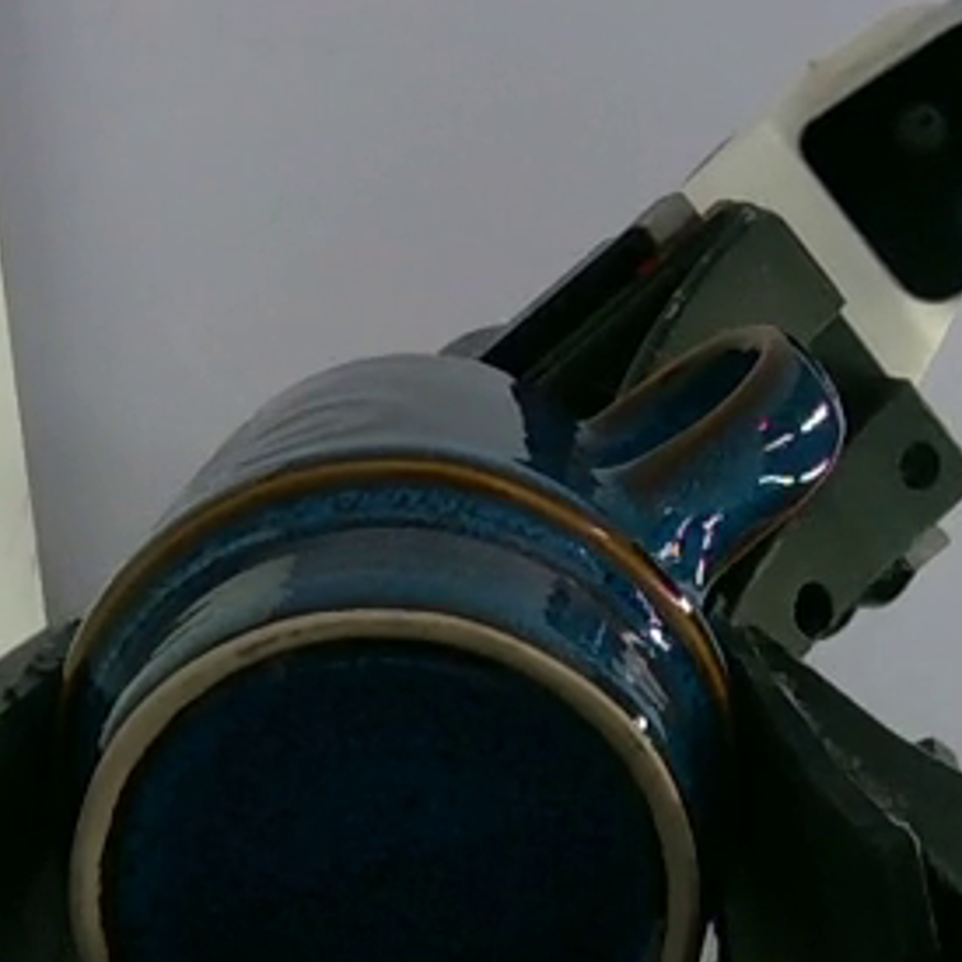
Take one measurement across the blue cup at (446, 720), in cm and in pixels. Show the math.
True size ≈ 5.7 cm
Edge pixels: (89, 620), (711, 795)
Size in pixels = √((711 - 89)² + (795 - 620)²) = 646 px
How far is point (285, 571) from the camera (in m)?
0.115
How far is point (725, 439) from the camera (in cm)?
14.7
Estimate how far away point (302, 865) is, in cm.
11.2
